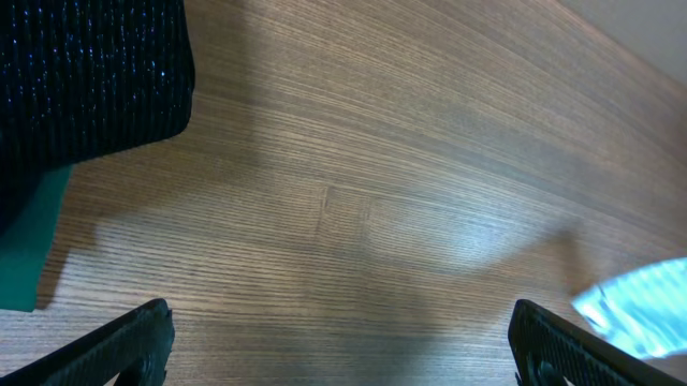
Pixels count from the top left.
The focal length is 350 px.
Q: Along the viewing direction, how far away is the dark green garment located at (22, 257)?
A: About 16.7 cm from the camera.
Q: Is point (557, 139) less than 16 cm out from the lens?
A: no
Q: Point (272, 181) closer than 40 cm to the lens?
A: yes
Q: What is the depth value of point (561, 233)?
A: I'd estimate 36.9 cm.
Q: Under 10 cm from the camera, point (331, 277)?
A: no
